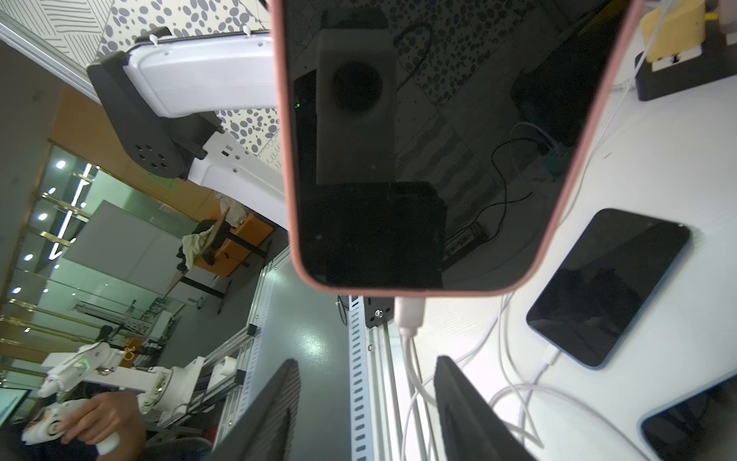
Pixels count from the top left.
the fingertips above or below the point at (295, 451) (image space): above
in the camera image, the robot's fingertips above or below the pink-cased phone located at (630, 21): below
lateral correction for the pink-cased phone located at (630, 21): right
